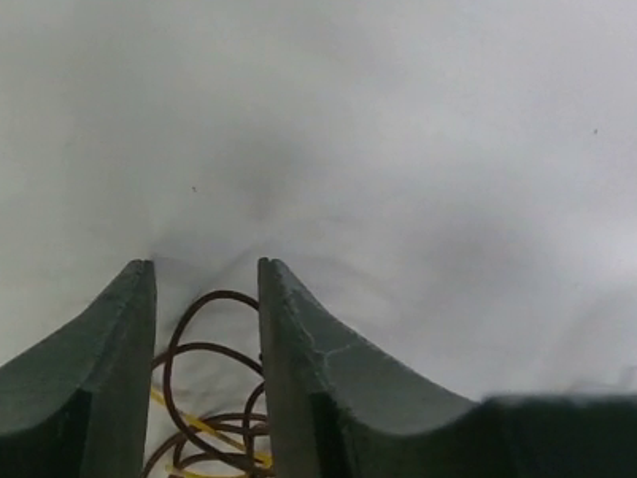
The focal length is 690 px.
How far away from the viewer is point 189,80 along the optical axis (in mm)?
138

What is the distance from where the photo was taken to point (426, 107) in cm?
17.4

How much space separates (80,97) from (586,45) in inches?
5.41

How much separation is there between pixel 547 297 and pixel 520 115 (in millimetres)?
71

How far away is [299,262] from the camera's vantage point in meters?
0.176

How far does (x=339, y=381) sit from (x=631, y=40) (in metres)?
0.163

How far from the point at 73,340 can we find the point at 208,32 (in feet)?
0.233

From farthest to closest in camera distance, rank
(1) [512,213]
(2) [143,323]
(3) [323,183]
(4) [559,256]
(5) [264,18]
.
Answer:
(4) [559,256]
(1) [512,213]
(3) [323,183]
(5) [264,18]
(2) [143,323]

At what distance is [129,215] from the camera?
14.5 centimetres

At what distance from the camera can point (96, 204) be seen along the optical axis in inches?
5.48

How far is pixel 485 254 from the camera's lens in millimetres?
212

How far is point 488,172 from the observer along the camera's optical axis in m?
0.197

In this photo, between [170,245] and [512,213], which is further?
[512,213]

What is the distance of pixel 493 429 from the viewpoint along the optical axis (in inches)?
1.39

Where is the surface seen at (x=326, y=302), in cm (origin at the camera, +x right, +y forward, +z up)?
(0.1, 18.7, -1.7)

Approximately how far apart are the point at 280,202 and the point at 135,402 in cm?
7.3

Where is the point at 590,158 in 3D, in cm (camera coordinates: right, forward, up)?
(7.9, 21.6, 2.4)

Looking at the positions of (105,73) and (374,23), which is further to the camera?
(374,23)

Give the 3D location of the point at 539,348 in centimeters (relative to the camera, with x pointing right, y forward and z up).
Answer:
(7.3, 24.9, -3.6)

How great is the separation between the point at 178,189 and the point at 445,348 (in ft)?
0.362

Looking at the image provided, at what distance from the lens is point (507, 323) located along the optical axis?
23.3cm

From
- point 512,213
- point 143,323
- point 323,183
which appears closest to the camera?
point 143,323

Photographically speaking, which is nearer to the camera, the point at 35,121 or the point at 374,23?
the point at 35,121
